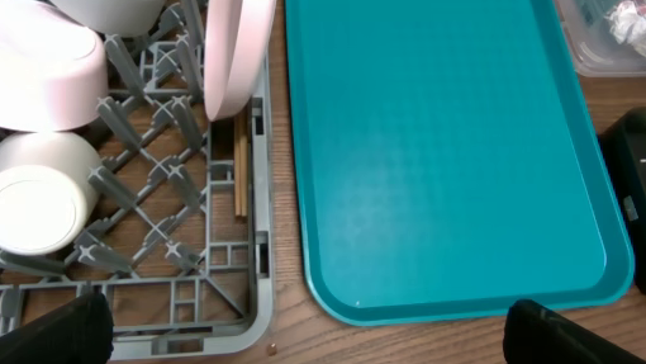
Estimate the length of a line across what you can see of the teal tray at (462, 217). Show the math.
Actual size ≈ 30.0 cm
Edges: (294, 136), (587, 112)
Size in the image = sqrt((587 - 294)^2 + (136 - 112)^2) = 294 px
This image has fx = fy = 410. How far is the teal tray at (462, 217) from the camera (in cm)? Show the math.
Depth = focal length * actual size / size in the image = 410 * 30.0 / 294 = 41.8 cm
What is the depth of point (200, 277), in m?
0.33
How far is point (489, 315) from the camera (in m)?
0.34
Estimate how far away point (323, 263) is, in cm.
35.5
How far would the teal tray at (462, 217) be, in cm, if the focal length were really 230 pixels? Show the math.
Depth = focal length * actual size / size in the image = 230 * 30.0 / 294 = 23.5 cm
